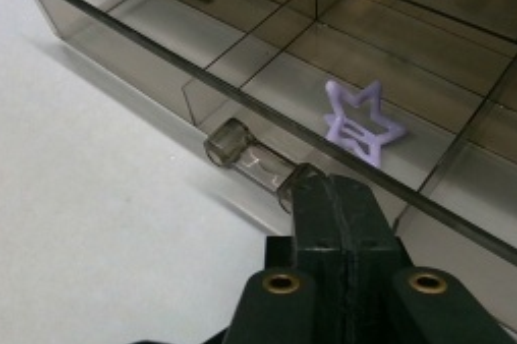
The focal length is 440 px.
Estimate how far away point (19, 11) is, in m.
0.189
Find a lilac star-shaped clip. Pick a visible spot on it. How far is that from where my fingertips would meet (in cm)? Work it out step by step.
Where the fingertips would meet: pixel (325, 208), depth ~ 11.2 cm
Lilac star-shaped clip: pixel (349, 135), depth ~ 14.2 cm
Forward = object depth - fingertip depth = 14.2 - 11.2 = 3.0 cm
Right of the fingertips ~ 1.0 cm
Down from the fingertips ~ -2.2 cm
Total distance = sqrt(forward**2 + right**2 + down**2) = sqrt(3.0**2 + 1.0**2 + (-2.2)**2) = 3.9 cm
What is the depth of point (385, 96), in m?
0.150
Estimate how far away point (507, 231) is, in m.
0.122
